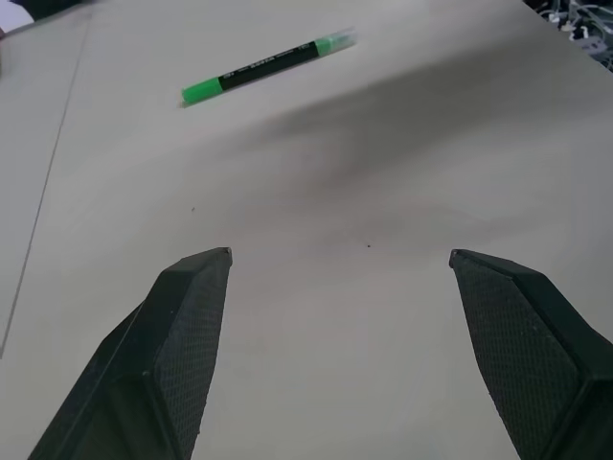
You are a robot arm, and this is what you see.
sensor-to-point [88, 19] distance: 49.9 centimeters
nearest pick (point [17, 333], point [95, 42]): point [17, 333]
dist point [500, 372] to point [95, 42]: 54.4 centimeters
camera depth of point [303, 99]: 28.0 centimeters
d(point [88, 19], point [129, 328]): 59.1 centimeters
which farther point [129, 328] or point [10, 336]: point [10, 336]
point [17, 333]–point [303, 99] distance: 24.5 centimeters
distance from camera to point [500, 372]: 7.9 centimeters
